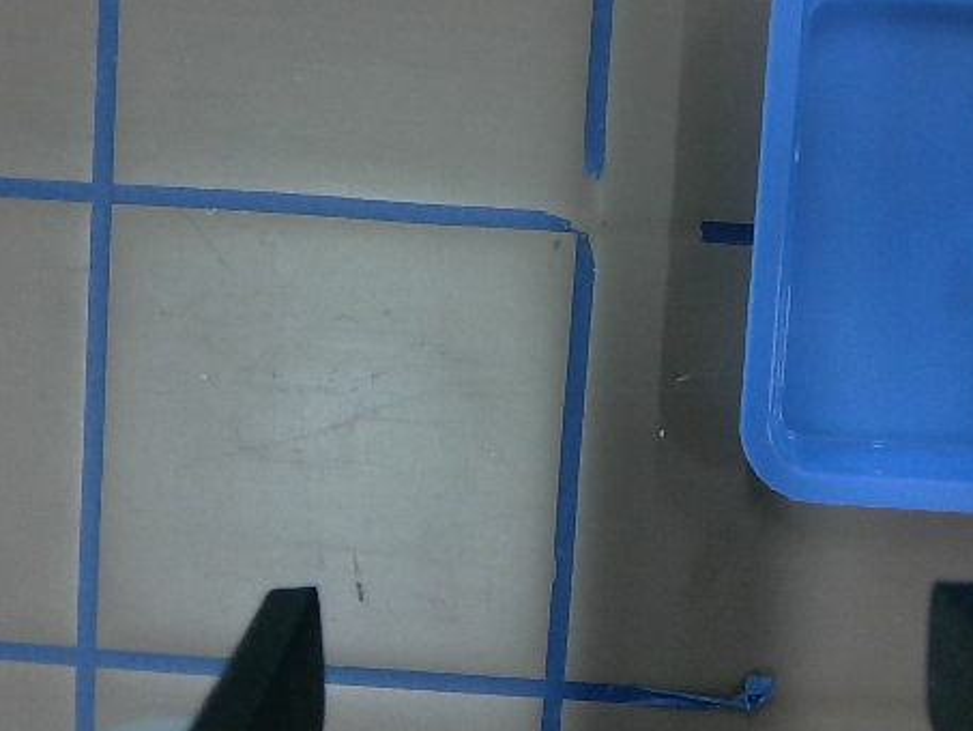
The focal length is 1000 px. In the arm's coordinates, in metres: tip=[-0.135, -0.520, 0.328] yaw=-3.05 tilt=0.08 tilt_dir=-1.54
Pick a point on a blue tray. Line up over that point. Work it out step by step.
Blue tray: pixel (890, 364)
Spot straight below the gripper: (581, 330)
Error right in the image: about 0.154 m
Error up in the image: about -0.020 m
Image right, in the arm's axes = (cos(yaw), sin(yaw)) = (cos(-3.05), sin(-3.05)) = (-0.996, -0.091)
Image up, in the arm's axes = (-sin(yaw), cos(yaw)) = (0.091, -0.996)
Move = error right * image right + error up * image up = 0.154 * (-0.996, -0.091) + (-0.020) * (0.091, -0.996) = (-0.155, 0.006) m
Target = tip + move = (-0.135, -0.520) + (-0.155, 0.006) = (-0.290, -0.514) m
Distance to move = sqrt((-0.155)^2 + 0.006^2) = 0.155 m
Lined up to begin with (within 0.02 m)? 0.155 >= 0.02, so no
